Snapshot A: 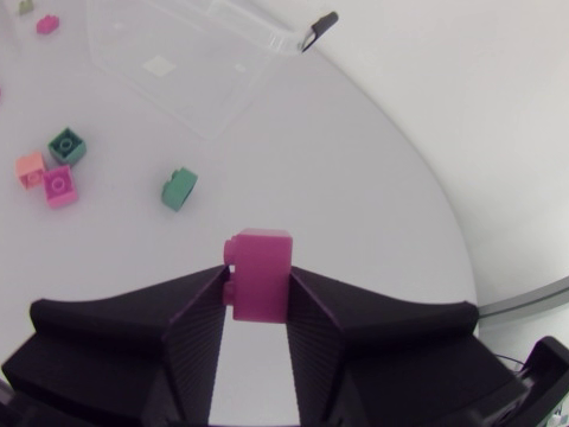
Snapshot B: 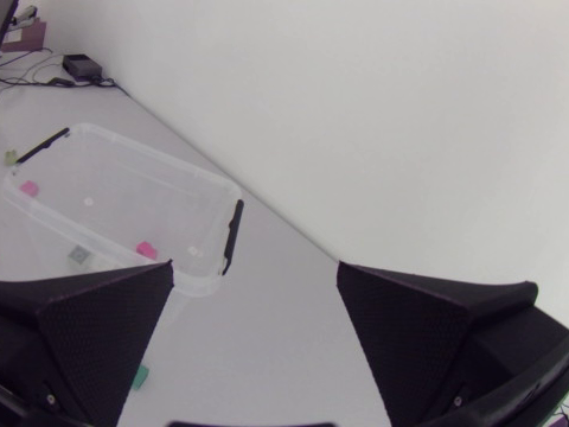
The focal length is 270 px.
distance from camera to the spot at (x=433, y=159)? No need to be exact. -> About 49 centimetres.
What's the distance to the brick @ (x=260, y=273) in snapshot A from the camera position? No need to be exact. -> About 9 centimetres.
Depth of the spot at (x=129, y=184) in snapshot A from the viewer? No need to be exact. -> About 24 centimetres.
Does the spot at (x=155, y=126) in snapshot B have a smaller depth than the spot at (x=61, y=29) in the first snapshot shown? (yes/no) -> No.
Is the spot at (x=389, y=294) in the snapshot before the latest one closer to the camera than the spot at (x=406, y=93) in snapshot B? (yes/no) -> Yes.
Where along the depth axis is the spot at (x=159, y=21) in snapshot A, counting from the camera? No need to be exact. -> About 19 centimetres.
